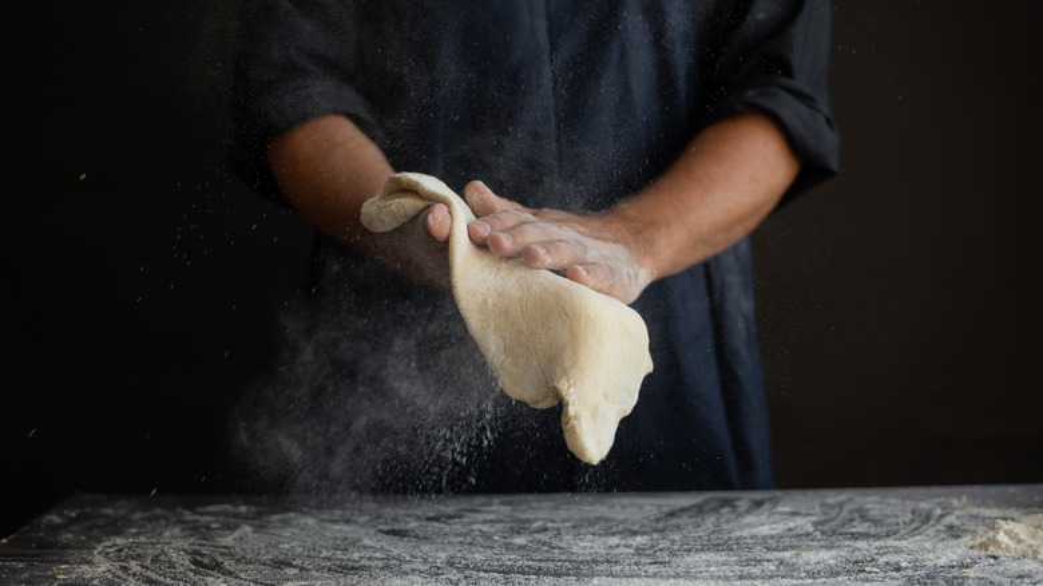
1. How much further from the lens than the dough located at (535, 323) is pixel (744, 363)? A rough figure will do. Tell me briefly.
Relative to the dough located at (535, 323), pixel (744, 363) is further back by 0.5 m.
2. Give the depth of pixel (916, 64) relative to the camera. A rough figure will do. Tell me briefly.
The estimated depth of pixel (916, 64) from the camera is 1.7 m.
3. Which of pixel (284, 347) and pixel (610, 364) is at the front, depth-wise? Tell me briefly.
In the comparison between pixel (284, 347) and pixel (610, 364), the closer to the camera is pixel (610, 364).
